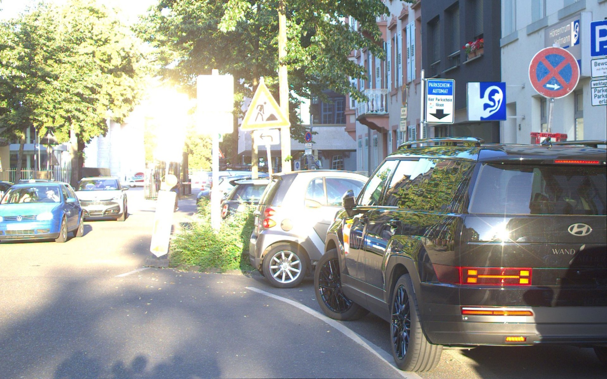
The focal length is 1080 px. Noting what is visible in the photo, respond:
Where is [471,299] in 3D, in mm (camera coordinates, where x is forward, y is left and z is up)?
(7227, -1131, -756)

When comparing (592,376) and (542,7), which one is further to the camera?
(542,7)

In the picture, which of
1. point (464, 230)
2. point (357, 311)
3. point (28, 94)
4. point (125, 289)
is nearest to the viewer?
point (464, 230)

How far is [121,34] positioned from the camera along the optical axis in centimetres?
6975

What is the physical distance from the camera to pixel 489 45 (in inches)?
1011

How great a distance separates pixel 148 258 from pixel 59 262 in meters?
1.68

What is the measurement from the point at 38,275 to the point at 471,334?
33.6 ft

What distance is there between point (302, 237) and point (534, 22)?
10644 millimetres

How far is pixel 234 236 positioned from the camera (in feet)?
58.3

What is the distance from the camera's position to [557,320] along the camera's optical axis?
7.20m

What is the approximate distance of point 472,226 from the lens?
23.4 feet

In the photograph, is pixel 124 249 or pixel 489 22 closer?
pixel 124 249

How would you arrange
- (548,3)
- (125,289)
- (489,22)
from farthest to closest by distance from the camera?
(489,22) → (548,3) → (125,289)

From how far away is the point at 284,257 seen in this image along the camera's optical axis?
1419cm

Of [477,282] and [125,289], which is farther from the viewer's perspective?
[125,289]

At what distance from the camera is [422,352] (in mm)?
7752

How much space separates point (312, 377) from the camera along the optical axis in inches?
313

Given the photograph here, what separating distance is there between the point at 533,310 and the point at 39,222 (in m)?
18.8

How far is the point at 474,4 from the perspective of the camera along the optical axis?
27237 millimetres

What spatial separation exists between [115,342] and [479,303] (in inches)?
149

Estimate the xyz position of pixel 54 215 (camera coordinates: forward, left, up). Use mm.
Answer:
(24781, 5657, -683)

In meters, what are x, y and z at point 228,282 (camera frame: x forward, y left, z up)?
(14.86, 1.01, -1.32)

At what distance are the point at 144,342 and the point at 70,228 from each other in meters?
15.9
